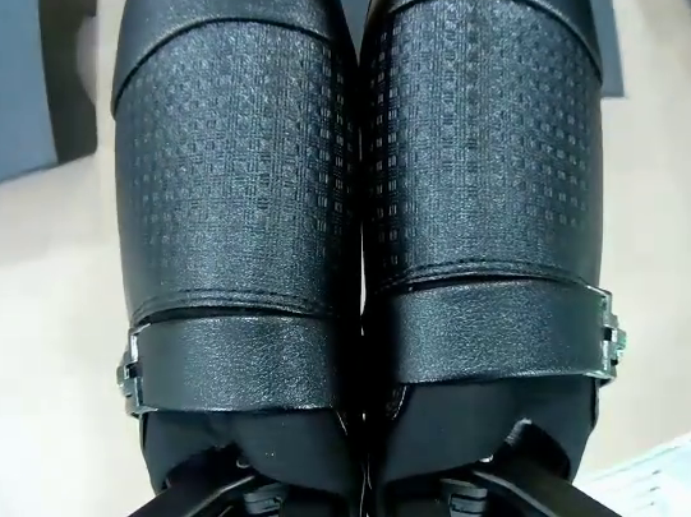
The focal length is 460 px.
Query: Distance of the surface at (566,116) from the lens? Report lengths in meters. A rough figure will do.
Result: 0.10
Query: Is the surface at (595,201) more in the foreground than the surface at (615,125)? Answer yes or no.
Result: Yes.
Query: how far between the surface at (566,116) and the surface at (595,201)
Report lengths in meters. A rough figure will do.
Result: 0.02
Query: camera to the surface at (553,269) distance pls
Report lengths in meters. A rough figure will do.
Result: 0.09
